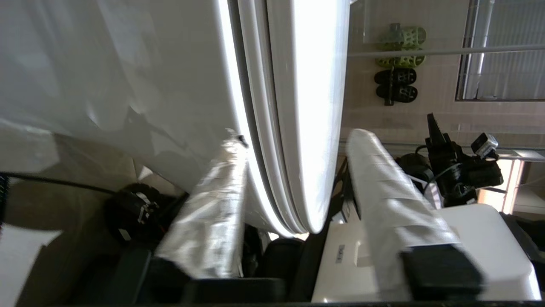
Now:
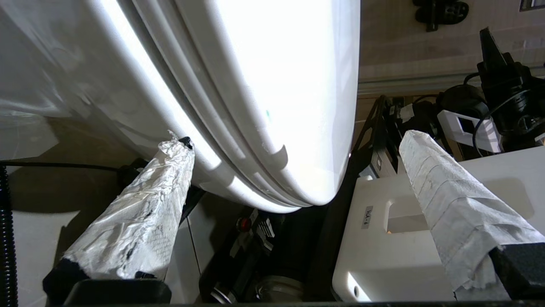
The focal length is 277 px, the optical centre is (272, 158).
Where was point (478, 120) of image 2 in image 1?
[426, 183]
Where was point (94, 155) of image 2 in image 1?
[88, 178]
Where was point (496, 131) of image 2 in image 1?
[439, 193]
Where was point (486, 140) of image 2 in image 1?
[432, 200]
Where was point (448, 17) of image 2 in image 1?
[401, 97]
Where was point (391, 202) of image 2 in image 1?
[360, 242]
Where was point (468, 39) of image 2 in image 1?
[417, 116]
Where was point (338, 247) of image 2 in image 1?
[315, 278]
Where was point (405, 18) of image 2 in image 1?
[368, 92]
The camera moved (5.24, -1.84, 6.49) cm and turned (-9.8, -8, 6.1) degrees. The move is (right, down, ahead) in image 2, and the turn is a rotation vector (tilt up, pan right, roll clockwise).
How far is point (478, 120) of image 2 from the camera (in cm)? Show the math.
Match in image 1: (426, 183)
Lens distortion: small
Corrected for the turn = (426, 183) rotated by (9.8, 8, -6.1) degrees = (482, 115)
Parallax in y = 115 - 120 = -5 px, too small to triangulate
Depth by eye: about 51.7 cm
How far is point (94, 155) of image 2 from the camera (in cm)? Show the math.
Match in image 1: (88, 178)
Lens distortion: small
Corrected for the turn = (88, 178) rotated by (9.8, 8, -6.1) degrees = (140, 147)
Parallax in x = 140 - 94 = 46 px
Pixels from centre = 140 - 272 = -132 px
Depth = (focal length * move right - pixels from centre * move ahead) / parallax = (277 * 5.24 - (-132) * 6.49) / 46 = (1451.48 - (-856.68)) / 46 = 2308.16 / 46 = 50.2 cm
